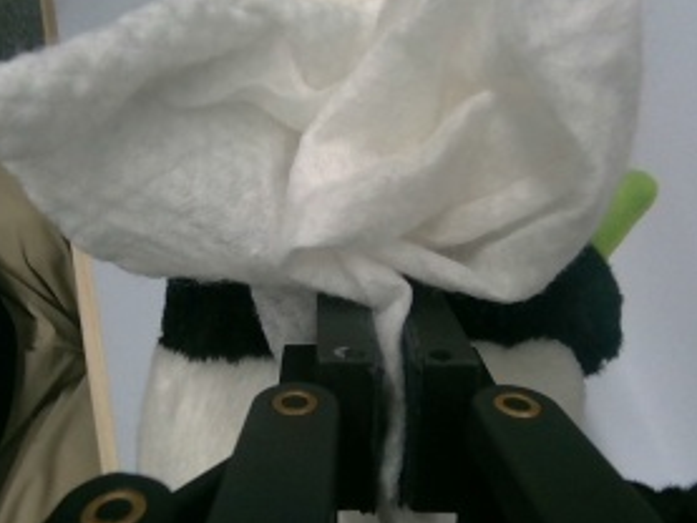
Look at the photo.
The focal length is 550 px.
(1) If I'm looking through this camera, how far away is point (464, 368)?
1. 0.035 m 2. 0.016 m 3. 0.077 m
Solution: 3
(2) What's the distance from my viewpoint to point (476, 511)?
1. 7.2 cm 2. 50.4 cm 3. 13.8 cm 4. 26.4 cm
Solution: 1
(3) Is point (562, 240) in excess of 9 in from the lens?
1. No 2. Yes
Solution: 1
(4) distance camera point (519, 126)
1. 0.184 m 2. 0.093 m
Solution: 2
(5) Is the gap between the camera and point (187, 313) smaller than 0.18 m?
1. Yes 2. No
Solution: 1
